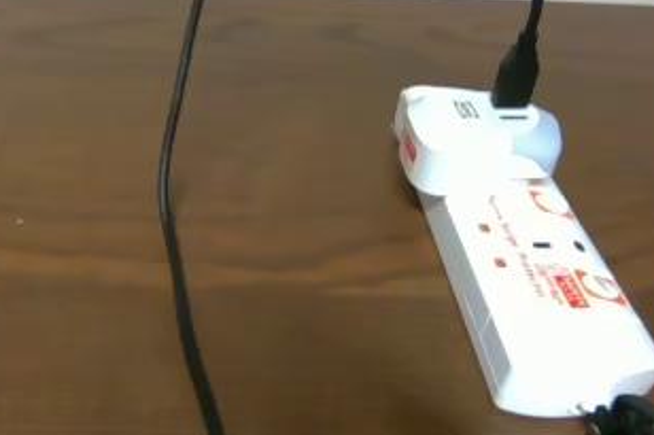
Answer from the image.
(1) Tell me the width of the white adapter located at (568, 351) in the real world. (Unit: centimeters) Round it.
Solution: I'd put it at 6 cm.
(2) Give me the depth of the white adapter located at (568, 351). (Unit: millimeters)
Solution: Its depth is about 253 mm.
